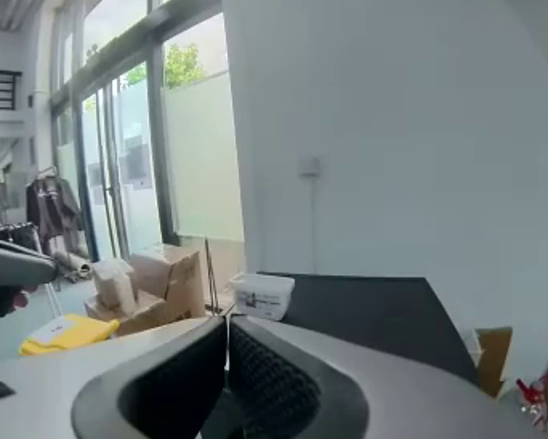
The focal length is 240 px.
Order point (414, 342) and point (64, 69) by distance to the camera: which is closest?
point (414, 342)
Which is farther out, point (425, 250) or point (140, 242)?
point (140, 242)
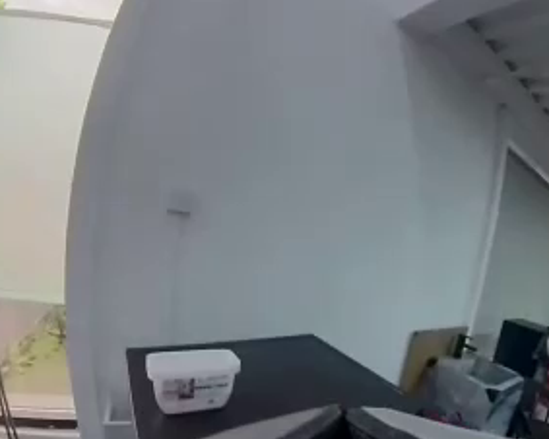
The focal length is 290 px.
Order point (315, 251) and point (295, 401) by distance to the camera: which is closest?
point (295, 401)
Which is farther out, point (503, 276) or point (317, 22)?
point (503, 276)
